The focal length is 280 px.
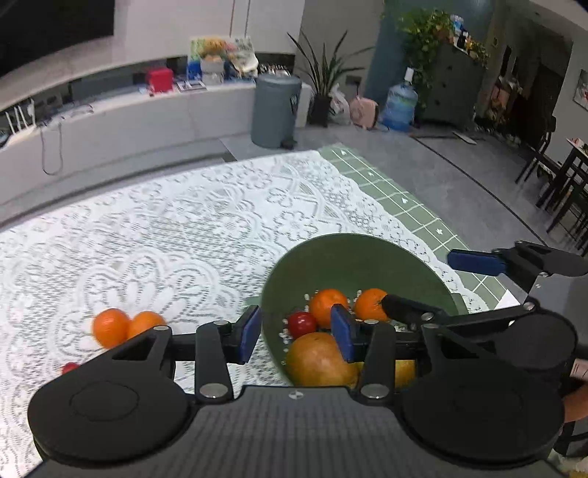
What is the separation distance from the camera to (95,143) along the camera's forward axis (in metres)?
1.081

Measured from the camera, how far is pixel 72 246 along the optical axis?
318 millimetres

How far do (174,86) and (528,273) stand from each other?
169.7 centimetres

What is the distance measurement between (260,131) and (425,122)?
78.62 inches

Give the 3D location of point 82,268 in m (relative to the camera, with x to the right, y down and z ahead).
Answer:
(-0.297, 0.032, 0.298)

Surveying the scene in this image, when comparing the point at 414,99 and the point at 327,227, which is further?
the point at 414,99

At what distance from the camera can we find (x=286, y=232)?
0.406 m

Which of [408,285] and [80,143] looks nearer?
[408,285]

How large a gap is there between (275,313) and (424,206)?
42.0 centimetres

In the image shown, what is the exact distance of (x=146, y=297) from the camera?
29.1cm

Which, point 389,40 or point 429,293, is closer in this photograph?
point 429,293

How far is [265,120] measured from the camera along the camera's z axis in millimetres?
1402

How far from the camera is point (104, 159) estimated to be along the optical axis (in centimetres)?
117.2

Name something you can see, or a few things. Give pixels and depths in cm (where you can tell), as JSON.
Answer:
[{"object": "large orange fruit", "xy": [319, 358], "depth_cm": 21.3}, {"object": "red fruit", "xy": [69, 366]}, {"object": "green bowl", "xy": [364, 254], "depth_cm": 30.6}, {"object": "white lace cloth", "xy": [165, 235]}]

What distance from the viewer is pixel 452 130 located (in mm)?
2705

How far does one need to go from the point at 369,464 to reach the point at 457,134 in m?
3.508

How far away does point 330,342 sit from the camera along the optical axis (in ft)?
0.748

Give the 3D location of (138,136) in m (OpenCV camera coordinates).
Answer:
(-0.843, -0.587, 1.218)
